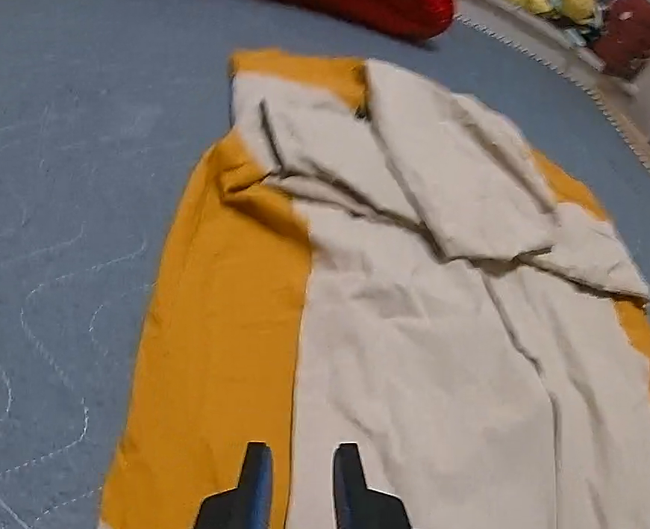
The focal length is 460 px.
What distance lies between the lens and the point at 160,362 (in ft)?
0.953

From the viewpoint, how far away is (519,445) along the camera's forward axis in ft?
1.125

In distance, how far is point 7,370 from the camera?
0.261m

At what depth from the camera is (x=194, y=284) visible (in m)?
0.339

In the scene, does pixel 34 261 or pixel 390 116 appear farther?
pixel 390 116

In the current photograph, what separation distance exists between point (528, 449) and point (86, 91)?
61.5 centimetres

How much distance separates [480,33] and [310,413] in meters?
1.319

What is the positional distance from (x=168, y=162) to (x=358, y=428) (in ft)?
1.054

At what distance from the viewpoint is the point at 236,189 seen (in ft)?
1.334

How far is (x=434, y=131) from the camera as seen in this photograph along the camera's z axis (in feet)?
1.815

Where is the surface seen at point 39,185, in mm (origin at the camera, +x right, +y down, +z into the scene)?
(-271, -85, 378)

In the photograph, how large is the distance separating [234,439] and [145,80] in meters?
0.476

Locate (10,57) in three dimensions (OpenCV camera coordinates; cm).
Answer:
(-43.2, -31.3, 49.2)

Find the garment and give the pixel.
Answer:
(456, 350)

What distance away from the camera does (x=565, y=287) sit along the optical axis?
510 mm

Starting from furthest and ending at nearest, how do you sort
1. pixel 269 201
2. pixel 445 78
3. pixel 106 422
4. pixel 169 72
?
1. pixel 445 78
2. pixel 169 72
3. pixel 269 201
4. pixel 106 422

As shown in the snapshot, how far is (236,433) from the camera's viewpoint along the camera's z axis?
0.277 meters

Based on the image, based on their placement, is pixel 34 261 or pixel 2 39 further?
pixel 2 39
